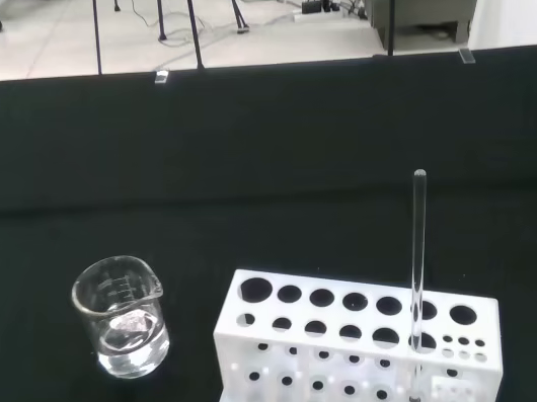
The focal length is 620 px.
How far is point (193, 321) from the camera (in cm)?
62.2
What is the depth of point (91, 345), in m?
0.61
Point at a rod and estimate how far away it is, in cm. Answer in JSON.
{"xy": [417, 257], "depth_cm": 44.3}
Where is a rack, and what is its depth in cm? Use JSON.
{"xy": [359, 351], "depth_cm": 48.4}
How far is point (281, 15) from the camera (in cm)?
288.7
